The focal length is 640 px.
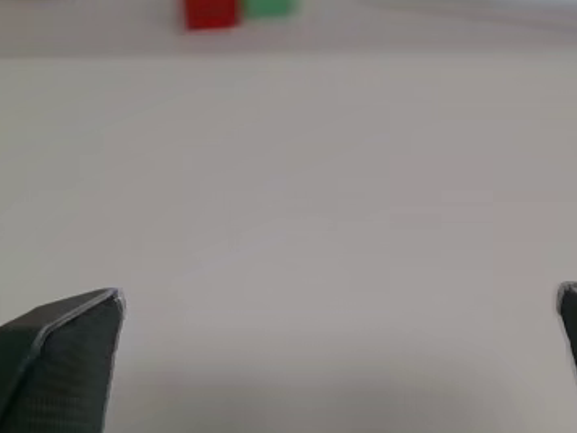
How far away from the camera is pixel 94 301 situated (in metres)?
0.091

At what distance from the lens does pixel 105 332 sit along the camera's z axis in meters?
0.094

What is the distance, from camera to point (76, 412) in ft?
0.258

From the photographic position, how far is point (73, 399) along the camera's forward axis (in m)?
0.078

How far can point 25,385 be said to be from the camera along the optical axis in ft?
0.214

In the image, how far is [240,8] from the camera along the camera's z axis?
46.3 centimetres

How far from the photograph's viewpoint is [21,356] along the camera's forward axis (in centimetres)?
6.8

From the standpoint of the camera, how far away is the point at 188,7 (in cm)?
45.1
